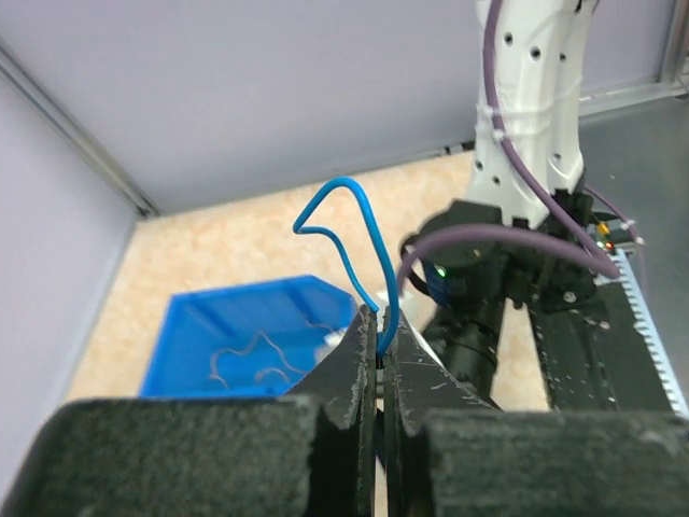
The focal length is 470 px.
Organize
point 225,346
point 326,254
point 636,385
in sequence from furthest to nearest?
point 326,254 > point 225,346 > point 636,385

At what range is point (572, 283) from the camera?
561 millimetres

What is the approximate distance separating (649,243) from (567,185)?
20.6 cm

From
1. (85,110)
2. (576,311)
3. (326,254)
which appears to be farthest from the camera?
(85,110)

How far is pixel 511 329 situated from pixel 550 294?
66 mm

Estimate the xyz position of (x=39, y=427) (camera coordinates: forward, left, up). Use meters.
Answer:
(0.743, 0.464, -0.258)

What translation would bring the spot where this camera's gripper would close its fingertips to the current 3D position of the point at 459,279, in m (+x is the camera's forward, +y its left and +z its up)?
(0.160, -0.066, 0.005)

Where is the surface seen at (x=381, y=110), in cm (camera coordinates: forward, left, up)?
(81.4, -6.7, 26.0)

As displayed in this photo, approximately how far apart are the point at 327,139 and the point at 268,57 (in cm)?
17.9

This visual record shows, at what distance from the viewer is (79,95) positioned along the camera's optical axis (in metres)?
0.828

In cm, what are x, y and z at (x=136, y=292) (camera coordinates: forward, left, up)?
(84.7, 36.4, -6.0)

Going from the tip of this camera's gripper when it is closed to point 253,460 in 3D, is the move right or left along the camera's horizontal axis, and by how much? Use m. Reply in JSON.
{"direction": "left", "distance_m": 0.018}

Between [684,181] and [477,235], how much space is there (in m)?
0.497

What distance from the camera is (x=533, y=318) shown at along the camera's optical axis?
566 millimetres

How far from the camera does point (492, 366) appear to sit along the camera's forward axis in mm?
335

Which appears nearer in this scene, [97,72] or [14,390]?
[14,390]

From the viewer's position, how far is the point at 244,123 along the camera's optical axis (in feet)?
2.803

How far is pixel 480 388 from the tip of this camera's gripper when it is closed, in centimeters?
20.5

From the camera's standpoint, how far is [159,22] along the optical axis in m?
0.718

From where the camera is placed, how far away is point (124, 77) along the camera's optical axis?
2.606 feet

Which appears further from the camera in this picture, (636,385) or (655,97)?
(655,97)

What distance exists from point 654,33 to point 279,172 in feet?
2.246

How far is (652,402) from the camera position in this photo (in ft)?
1.510

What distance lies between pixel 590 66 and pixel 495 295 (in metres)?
0.584

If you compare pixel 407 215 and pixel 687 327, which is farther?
pixel 407 215

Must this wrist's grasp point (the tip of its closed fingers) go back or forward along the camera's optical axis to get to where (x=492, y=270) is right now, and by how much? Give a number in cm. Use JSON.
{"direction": "forward", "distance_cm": 16.4}

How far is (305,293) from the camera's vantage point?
59.6cm
